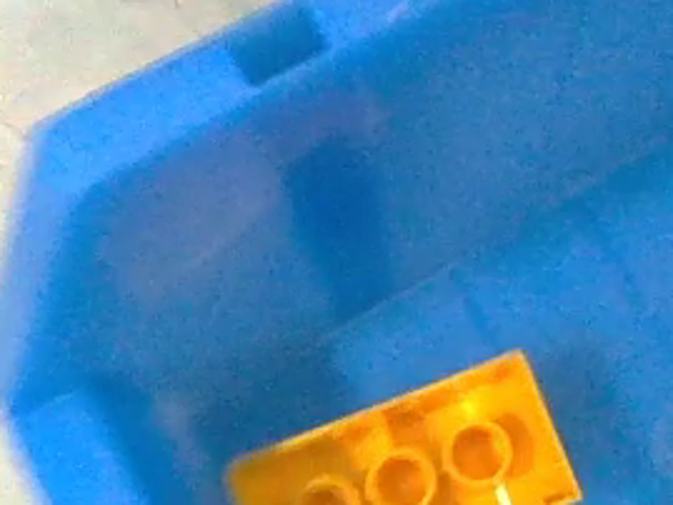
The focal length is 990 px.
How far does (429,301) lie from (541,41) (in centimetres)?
8.6

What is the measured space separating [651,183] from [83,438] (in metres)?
0.141

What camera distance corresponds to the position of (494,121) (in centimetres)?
17.1

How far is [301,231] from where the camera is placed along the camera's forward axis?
0.552 ft

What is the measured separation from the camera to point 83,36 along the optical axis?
25.8cm

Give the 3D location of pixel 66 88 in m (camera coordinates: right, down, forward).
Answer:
(-0.066, -0.040, 0.254)

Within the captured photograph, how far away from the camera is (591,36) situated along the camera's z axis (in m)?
0.163

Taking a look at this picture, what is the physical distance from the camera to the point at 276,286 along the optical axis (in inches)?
7.24

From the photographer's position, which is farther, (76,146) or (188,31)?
(188,31)

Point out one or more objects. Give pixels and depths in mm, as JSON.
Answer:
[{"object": "orange three-stud brick", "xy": [406, 486], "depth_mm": 192}, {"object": "blue tray", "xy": [406, 18], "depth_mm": 129}]

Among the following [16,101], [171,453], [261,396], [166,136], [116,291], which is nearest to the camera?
[166,136]

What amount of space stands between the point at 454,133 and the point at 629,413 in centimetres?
8.7

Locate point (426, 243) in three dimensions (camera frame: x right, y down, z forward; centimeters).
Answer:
(1.9, -0.2, 20.6)

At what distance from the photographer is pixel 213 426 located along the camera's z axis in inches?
8.59

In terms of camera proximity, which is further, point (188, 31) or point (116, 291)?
point (188, 31)

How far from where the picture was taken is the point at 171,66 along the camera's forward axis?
12.8 centimetres

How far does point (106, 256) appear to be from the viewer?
142 mm

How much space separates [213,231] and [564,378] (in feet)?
0.332
